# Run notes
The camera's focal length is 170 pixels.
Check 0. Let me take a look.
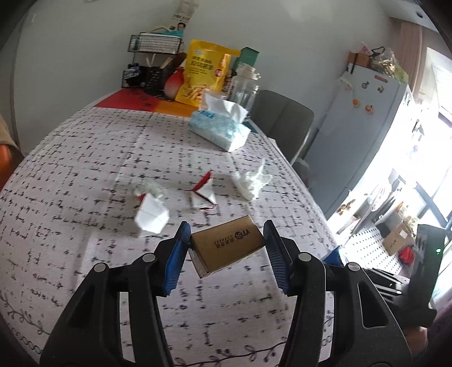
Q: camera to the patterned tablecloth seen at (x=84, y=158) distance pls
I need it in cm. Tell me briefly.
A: Somewhere near 24.3 centimeters.
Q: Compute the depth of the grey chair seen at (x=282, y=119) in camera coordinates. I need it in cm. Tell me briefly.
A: It's roughly 89.4 centimeters from the lens.
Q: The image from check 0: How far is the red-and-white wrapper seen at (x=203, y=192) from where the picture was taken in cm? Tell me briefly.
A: The depth is 26.8 centimeters.
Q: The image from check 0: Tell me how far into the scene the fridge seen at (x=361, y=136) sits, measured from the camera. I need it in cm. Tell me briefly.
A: Maybe 84.7 centimeters.
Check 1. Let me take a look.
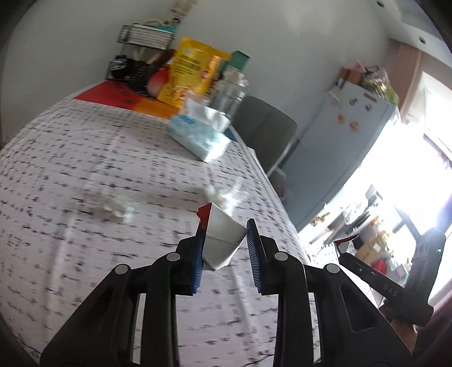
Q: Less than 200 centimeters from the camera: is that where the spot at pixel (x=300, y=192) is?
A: yes
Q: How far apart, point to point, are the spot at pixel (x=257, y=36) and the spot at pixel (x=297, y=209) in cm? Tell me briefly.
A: I'd say 121.2 centimeters.
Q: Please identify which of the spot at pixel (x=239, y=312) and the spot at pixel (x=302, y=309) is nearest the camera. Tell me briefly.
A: the spot at pixel (x=302, y=309)
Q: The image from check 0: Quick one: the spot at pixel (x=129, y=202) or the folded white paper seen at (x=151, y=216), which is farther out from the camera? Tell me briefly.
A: Probably the spot at pixel (x=129, y=202).
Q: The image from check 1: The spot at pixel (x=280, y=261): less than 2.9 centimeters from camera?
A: no
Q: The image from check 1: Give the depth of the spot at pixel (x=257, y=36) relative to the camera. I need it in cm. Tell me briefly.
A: It's 72.4 centimeters away.
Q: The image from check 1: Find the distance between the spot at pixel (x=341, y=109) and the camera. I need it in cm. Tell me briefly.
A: Close to 96.2 centimeters.
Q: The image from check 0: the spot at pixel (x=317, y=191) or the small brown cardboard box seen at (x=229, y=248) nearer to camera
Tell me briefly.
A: It's the small brown cardboard box seen at (x=229, y=248).
